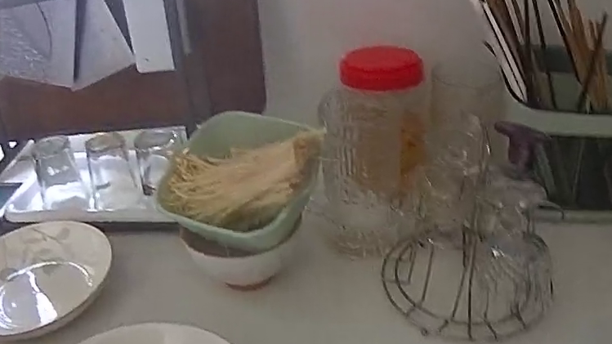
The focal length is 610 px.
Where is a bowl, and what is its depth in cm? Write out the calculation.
Location: (244, 270)
Edges: (193, 261), (294, 251)
Apparent size = √((294 − 193)² + (261 − 251)²) = 101 px
Physical size ≈ 9.4 cm
Depth = focal length × physical size / apparent size = 610 × 9.4 / 101 = 56.8 cm
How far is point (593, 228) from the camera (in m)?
0.630
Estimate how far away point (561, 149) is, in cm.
59.7
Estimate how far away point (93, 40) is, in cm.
57.7
